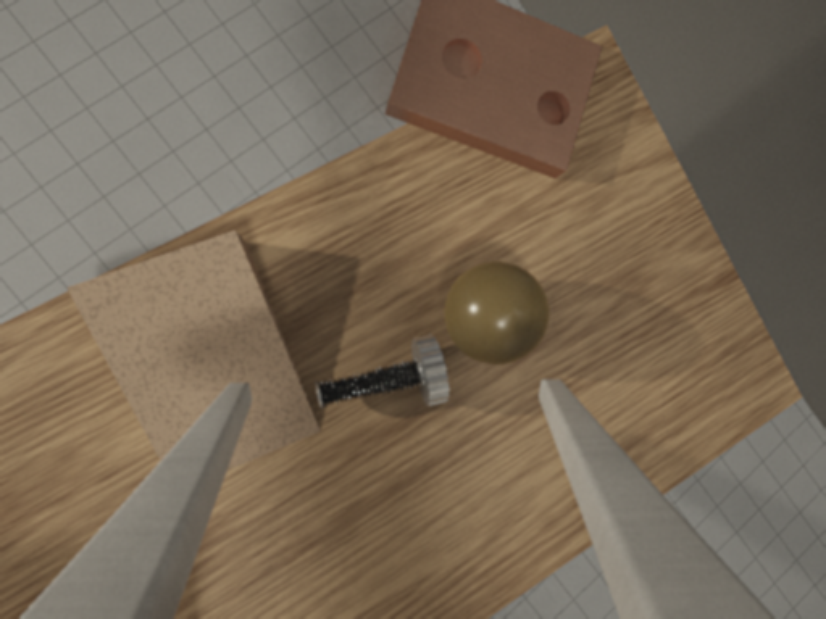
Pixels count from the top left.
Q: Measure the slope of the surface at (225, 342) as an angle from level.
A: 15 deg
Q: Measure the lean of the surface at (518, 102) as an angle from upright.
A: 90 deg
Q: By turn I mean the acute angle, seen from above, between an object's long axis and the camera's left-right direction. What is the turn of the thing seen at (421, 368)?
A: 12 deg
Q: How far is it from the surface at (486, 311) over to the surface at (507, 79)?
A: 110mm
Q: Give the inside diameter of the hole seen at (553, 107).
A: 16mm
